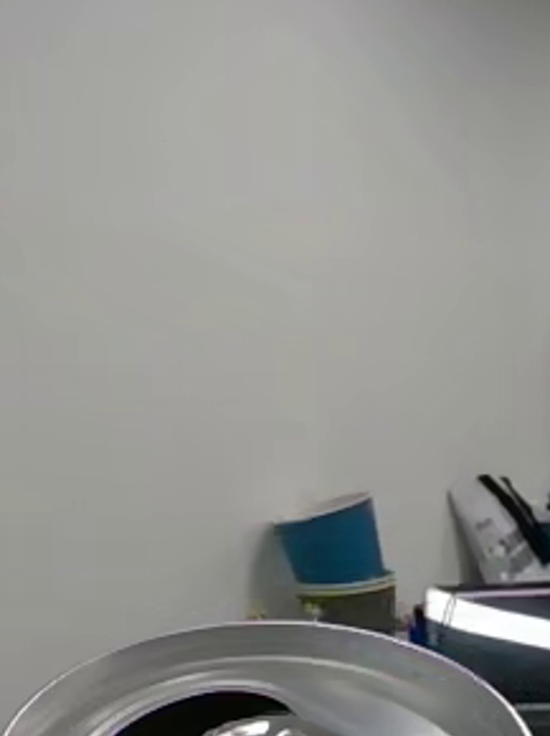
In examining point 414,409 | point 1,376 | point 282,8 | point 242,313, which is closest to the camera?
point 1,376

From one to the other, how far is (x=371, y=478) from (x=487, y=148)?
1.062 m

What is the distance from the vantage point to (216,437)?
6.213 ft

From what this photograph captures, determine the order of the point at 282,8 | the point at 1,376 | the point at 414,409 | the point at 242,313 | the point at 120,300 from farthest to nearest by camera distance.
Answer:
1. the point at 414,409
2. the point at 282,8
3. the point at 242,313
4. the point at 120,300
5. the point at 1,376

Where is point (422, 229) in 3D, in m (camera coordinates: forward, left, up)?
(2.518, -0.358, 0.330)

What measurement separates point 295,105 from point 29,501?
3.521 feet

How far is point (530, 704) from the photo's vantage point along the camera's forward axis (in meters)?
1.705

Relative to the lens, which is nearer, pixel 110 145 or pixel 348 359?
pixel 110 145

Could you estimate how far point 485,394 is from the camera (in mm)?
2673

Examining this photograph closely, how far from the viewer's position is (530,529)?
257.3 centimetres

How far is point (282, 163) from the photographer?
213.8 centimetres

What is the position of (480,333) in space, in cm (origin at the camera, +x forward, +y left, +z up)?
(269.0, -54.2, 8.5)

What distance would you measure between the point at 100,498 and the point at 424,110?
1.416 meters

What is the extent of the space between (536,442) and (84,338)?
1.609m

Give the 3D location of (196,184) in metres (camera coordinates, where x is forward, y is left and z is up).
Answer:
(1.937, 0.147, 0.338)

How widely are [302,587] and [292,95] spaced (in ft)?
3.359

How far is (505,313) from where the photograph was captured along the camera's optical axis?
2.799m

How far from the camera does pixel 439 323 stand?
99.91 inches

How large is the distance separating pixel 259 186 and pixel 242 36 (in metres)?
0.292

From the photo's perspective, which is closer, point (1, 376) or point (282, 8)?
point (1, 376)

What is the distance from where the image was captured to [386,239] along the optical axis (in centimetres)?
239.7

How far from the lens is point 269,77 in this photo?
7.026ft

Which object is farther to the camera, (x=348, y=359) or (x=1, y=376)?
(x=348, y=359)
